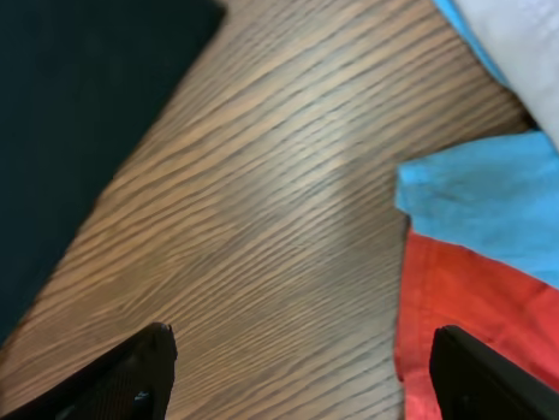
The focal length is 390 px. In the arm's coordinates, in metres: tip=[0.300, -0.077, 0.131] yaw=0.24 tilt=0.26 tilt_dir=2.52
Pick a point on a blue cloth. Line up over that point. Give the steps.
Blue cloth: pixel (493, 196)
Going straight down, the gripper lands at: (344, 207)
Error right in the image ≈ 0.076 m
Error up in the image ≈ 0.013 m
Image right, in the arm's axes = (cos(yaw), sin(yaw)) = (cos(0.24), sin(0.24)) = (0.971, 0.238)
Image up, in the arm's axes = (-sin(yaw), cos(yaw)) = (-0.238, 0.971)
Move = error right × image right + error up × image up = 0.076 × (0.971, 0.238) + 0.013 × (-0.238, 0.971) = (0.071, 0.031) m
Target = tip + move = (0.300, -0.077) + (0.071, 0.031) = (0.371, -0.046) m
Distance to move = √(0.071² + 0.031²) = 0.077 m
Lined up before the move (within 0.02 m)? 0.077 ≥ 0.02, so no
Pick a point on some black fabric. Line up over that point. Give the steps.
Black fabric: pixel (58, 63)
Going straight down, the gripper lands at: (344, 207)
Error right in the image ≈ -0.183 m
Error up in the image ≈ 0.084 m
Image right, in the arm's axes = (cos(yaw), sin(yaw)) = (cos(0.24), sin(0.24)) = (0.971, 0.238)
Image up, in the arm's axes = (-sin(yaw), cos(yaw)) = (-0.238, 0.971)
Move = error right × image right + error up × image up = -0.183 × (0.971, 0.238) + 0.084 × (-0.238, 0.971) = (-0.198, 0.038) m
Target = tip + move = (0.300, -0.077) + (-0.198, 0.038) = (0.102, -0.039) m
Distance to move = √((-0.198)² + 0.038²) = 0.202 m
Lined up before the move (within 0.02 m)? 0.202 ≥ 0.02, so no
